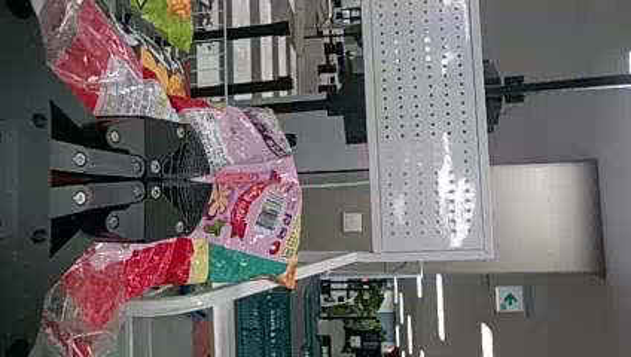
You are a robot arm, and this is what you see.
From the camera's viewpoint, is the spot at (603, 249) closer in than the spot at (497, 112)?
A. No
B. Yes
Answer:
A
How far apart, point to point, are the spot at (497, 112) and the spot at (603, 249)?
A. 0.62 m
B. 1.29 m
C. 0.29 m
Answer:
B
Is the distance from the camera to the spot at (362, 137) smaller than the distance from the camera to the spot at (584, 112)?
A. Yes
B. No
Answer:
A
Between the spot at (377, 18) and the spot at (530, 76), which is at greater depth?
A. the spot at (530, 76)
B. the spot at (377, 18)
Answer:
A
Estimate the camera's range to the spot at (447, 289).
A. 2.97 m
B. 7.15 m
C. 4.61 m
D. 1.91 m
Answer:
A
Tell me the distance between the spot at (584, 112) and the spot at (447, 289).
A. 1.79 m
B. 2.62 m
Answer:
A
